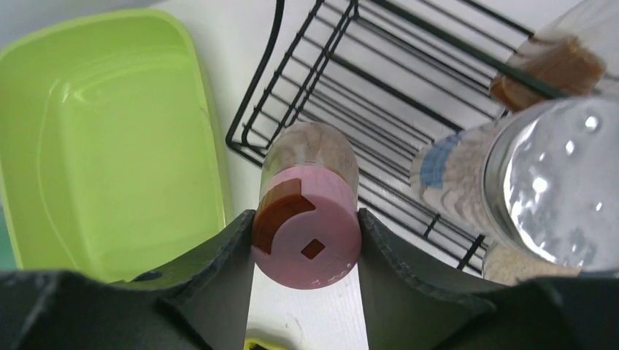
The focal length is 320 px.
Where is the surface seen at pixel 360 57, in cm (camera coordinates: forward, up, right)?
(38.8, 14.9, 6.3)

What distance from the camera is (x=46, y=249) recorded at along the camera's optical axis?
0.41 meters

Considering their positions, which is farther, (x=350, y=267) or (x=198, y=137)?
(x=198, y=137)

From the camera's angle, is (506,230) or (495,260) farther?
(495,260)

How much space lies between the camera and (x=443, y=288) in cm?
6.1

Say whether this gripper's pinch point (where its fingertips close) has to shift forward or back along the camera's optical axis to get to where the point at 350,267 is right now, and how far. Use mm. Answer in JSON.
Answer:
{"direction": "back", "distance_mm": 19}

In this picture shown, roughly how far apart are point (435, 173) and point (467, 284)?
0.426 feet

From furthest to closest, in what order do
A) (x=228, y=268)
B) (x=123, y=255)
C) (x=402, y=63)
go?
(x=123, y=255)
(x=402, y=63)
(x=228, y=268)

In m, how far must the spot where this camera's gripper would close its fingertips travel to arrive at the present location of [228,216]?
0.24

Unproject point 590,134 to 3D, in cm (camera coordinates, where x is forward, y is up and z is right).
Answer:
(10.1, 1.4, 9.1)

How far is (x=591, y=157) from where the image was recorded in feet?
0.33

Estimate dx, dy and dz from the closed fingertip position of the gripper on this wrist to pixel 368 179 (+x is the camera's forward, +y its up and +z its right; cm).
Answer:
(24.7, 1.5, 7.4)

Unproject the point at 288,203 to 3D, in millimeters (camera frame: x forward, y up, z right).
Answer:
(118, -9, -8)

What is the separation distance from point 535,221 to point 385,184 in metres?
0.29

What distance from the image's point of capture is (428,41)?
0.38 metres

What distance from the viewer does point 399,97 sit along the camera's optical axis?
0.39m

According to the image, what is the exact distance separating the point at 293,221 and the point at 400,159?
29.5cm

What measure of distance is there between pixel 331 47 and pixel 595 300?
40.0 cm

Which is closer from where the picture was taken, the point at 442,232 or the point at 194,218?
the point at 442,232

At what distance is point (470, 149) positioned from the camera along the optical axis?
14.3cm

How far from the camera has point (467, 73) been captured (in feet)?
1.22

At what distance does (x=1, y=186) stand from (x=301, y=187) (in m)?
0.46

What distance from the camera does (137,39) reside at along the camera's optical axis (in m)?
0.40

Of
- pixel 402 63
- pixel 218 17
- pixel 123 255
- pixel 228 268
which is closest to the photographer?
pixel 228 268

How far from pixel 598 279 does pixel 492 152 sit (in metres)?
0.09

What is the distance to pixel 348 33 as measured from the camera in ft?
1.26

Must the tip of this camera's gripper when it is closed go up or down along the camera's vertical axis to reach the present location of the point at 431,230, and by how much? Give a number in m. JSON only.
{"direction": "down", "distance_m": 0.048}
